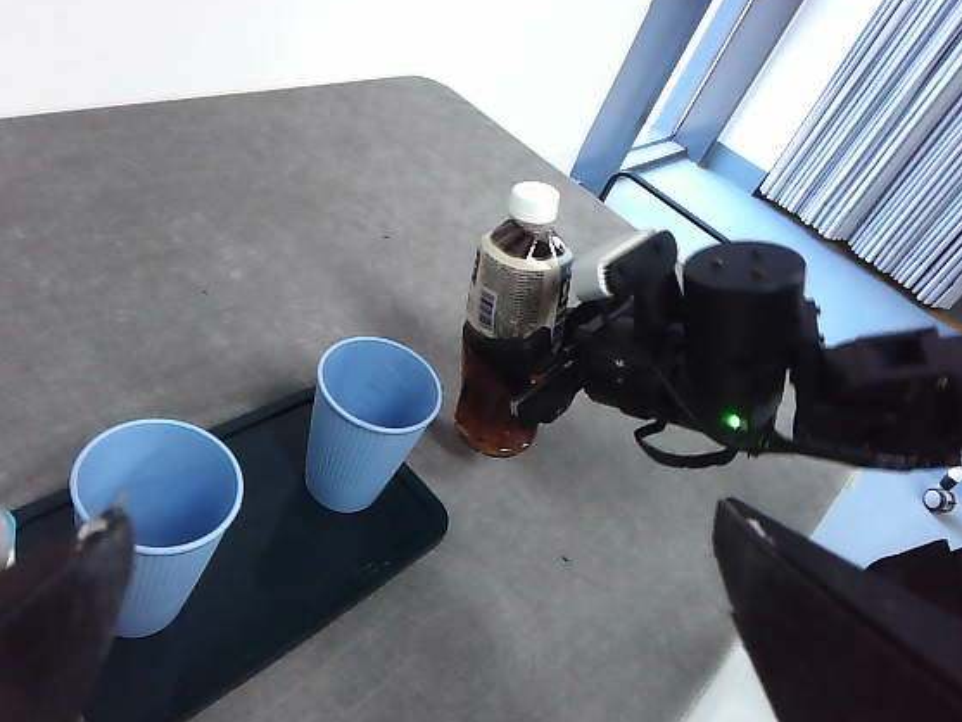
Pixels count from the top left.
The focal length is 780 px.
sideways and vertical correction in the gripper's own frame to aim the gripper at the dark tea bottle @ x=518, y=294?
Right: 6.0 cm, then down: 8.3 cm.
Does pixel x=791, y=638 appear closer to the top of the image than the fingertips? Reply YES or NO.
NO.
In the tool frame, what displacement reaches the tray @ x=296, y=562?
Left: 8.7 cm, then down: 25.2 cm, then forward: 33.2 cm.
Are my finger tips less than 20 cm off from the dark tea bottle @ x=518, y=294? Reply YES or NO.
NO.
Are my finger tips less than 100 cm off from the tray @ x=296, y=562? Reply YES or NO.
YES.
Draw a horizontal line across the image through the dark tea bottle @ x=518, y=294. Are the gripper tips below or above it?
Below.
